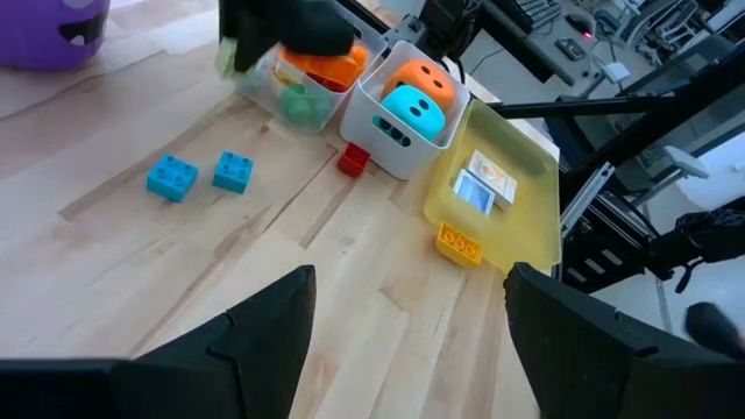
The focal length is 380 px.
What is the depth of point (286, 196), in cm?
41.4
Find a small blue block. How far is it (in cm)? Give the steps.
Pixel: (171, 176)
Edge pixels: (163, 196), (180, 160)
Size in the image = √((180 - 163)² + (196 - 160)²) = 40 px
Physical size ≈ 3.6 cm
Depth = focal length × physical size / size in the image = 380 × 3.6 / 40 = 34.2 cm
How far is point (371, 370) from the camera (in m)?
0.35
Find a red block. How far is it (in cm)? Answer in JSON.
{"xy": [355, 157], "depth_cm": 46.9}
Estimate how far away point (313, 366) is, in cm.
32.9
